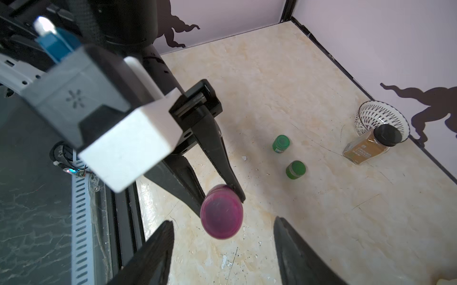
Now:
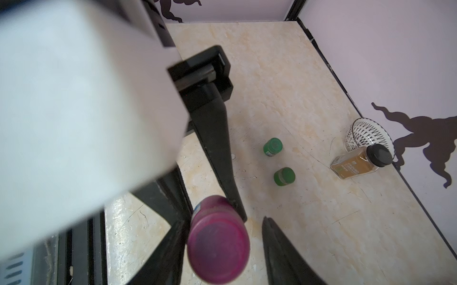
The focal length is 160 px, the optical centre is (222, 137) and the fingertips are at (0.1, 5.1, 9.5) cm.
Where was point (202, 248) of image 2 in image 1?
[211, 216]
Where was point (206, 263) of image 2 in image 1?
[214, 226]
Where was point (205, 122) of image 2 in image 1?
[201, 132]
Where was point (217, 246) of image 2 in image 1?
[220, 213]
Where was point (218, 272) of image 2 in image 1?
[222, 231]
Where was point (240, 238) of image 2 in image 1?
[235, 207]
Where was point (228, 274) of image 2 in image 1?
[229, 232]
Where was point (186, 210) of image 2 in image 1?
[200, 197]
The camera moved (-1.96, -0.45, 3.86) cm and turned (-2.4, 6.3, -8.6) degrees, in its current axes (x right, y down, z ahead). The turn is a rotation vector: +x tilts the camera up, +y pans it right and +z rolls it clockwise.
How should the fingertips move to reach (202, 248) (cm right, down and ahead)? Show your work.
In image 1: (211, 216)
Lens distortion: small
With the camera's turn undone = (211, 216) rotated by (2.4, -6.3, 8.6) degrees = (182, 205)
Shift in y = 205 − 248 = -43 px
Pixels from centre = 205 − 137 = 68 px
Depth = (focal length × move down − pixels from centre × move ahead) / shift = (160 × (-0.45) − 68 × 3.86) / (-43) = (-72 − 262.48) / (-43) = -334.48 / (-43) = 7.8 cm
Right of the camera ≈ -1.0 cm
Down from the camera ≈ 5.1 cm
Offset = (right, down, depth) − fingertips = (-1.0, 5.1, 7.8) − (0.1, 5.1, 9.5) = (-1.1, 0.0, -1.7) cm
If I closed now, would that point be between the fingertips? yes
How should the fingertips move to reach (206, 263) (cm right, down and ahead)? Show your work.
In image 1: (214, 226)
Lens distortion: small
With the camera's turn undone = (214, 226) rotated by (2.4, -6.3, 8.6) degrees = (184, 215)
Shift in y = 215 − 263 = -48 px
Pixels from centre = 215 − 137 = 78 px
Depth = (focal length × move down − pixels from centre × move ahead) / shift = (160 × (-0.45) − 78 × 3.86) / (-48) = (-72 − 301.08) / (-48) = -373.08 / (-48) = 7.8 cm
Right of the camera ≈ -0.8 cm
Down from the camera ≈ 5.7 cm
Offset = (right, down, depth) − fingertips = (-0.8, 5.7, 7.8) − (0.1, 5.1, 9.5) = (-0.9, 0.6, -1.7) cm
If I closed now, would that point be between the fingertips? yes
